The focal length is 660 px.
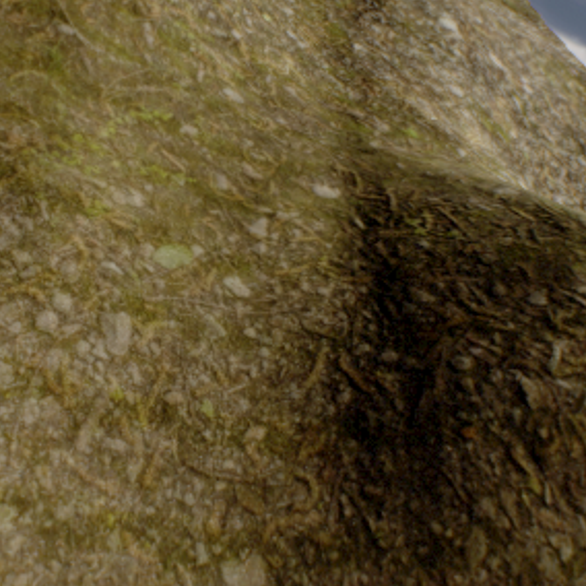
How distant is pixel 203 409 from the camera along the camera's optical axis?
1965 cm

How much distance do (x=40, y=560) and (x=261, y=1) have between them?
33414 millimetres

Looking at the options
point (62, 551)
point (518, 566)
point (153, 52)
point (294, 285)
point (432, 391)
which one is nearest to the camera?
point (62, 551)

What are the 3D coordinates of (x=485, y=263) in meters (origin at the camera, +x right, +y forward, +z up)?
(6.55, 24.67, 1.20)

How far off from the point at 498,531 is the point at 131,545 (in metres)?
10.0

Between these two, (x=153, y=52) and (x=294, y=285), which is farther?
(x=153, y=52)

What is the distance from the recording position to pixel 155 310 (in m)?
20.5

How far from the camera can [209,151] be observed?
2625 centimetres

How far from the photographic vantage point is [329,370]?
21.5m

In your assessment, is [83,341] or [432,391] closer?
[83,341]

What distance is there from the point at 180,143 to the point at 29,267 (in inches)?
363

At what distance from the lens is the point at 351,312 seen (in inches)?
907

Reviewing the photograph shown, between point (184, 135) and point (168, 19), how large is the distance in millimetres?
7870

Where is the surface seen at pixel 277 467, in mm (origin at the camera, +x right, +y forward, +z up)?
(-608, 19646, -4904)

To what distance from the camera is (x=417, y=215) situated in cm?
2686

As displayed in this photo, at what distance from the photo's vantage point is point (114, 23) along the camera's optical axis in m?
27.1

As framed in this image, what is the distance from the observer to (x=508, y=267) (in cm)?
2461

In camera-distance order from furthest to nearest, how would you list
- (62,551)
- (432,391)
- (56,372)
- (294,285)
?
(294,285)
(432,391)
(56,372)
(62,551)

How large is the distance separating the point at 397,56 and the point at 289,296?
2585cm

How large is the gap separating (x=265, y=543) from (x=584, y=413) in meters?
10.6

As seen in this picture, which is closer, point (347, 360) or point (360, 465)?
point (360, 465)

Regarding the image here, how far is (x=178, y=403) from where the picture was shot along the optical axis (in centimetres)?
1936

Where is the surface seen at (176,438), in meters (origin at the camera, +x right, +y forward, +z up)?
(-3.41, 18.81, -4.04)
